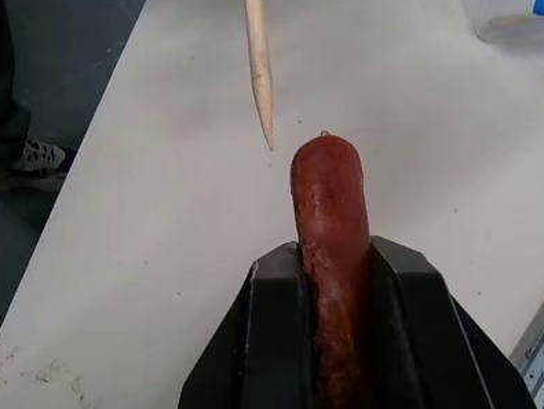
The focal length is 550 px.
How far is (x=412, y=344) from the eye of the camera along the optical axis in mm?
63

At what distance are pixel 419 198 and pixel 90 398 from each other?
0.145m

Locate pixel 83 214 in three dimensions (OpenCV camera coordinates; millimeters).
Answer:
(-74, 4, 218)

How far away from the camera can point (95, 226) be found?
0.215 m

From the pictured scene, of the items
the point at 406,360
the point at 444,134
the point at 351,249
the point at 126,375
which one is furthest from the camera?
the point at 444,134

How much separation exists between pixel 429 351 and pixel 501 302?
0.501ft

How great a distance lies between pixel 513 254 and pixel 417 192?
46 mm

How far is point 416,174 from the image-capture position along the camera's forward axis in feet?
0.767

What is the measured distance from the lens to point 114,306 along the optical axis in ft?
0.643

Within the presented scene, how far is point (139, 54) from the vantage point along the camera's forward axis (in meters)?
0.278

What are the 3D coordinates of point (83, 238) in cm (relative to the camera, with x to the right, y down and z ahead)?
(-7.2, 1.3, 21.1)

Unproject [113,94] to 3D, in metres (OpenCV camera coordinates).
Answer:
(-0.074, -0.052, 0.260)

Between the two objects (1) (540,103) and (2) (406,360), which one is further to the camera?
(1) (540,103)

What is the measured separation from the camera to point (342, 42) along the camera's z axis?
11.25 inches

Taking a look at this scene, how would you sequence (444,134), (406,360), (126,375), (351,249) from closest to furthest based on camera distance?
(406,360) → (351,249) → (126,375) → (444,134)

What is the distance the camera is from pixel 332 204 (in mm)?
90

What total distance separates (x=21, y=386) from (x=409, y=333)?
156mm

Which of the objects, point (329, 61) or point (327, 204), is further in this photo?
point (329, 61)

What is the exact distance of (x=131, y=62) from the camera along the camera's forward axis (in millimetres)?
274

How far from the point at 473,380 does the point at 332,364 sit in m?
0.020

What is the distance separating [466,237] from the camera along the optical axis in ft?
0.704

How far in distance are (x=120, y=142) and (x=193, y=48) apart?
7.1cm

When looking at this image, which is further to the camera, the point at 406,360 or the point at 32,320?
the point at 32,320
